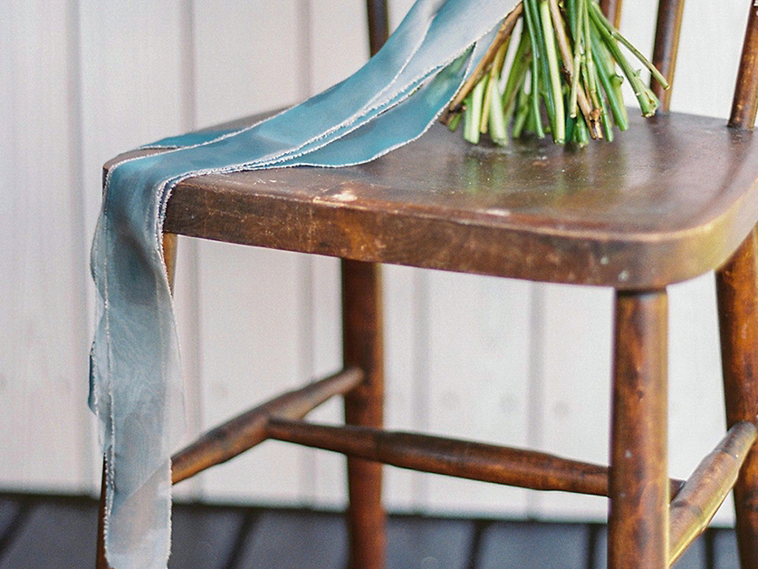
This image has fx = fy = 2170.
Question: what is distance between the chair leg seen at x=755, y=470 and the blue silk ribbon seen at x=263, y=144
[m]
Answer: Approx. 0.406 m.

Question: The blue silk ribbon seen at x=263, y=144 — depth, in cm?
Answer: Approx. 133.5 cm.

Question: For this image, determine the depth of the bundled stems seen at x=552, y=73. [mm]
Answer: Approx. 1388 mm.

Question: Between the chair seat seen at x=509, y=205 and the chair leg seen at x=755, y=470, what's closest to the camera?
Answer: The chair seat.

